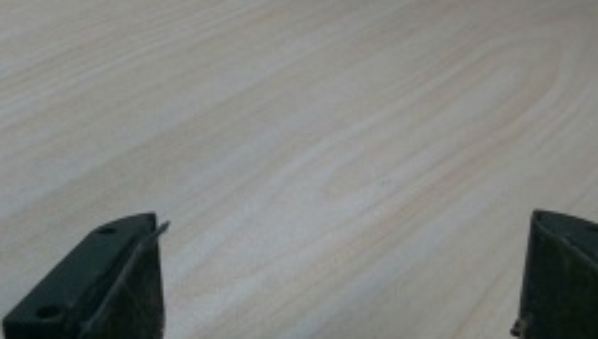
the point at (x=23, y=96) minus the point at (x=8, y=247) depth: 2.7 cm
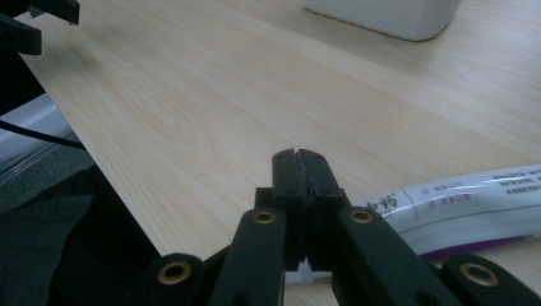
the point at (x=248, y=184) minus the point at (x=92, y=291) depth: -6.9 cm
